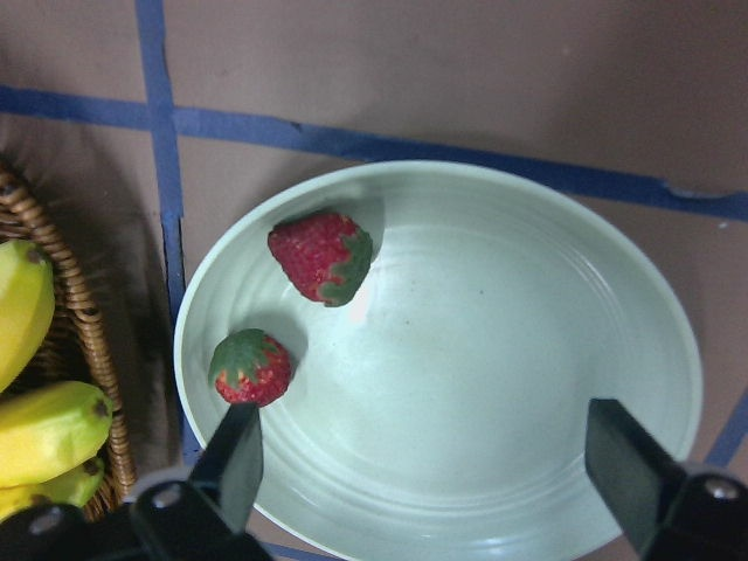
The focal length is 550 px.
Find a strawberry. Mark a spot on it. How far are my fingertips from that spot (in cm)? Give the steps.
Where the fingertips would meet: pixel (422, 411), depth ≈ 15.9 cm
Strawberry: pixel (323, 250), depth ≈ 17.7 cm
Forward = object depth - fingertip depth = 17.7 - 15.9 = 1.8 cm
Right of the fingertips ≈ -3.1 cm
Down from the fingertips ≈ -4.8 cm
Total distance = √(forward² + right² + down²) = √(1.8² + (-3.1)² + (-4.8)²) = 6.0 cm
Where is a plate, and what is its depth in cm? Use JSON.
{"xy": [424, 433], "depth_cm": 23.7}
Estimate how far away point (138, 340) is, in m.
0.248
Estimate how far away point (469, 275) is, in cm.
19.7
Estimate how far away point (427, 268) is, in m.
0.198
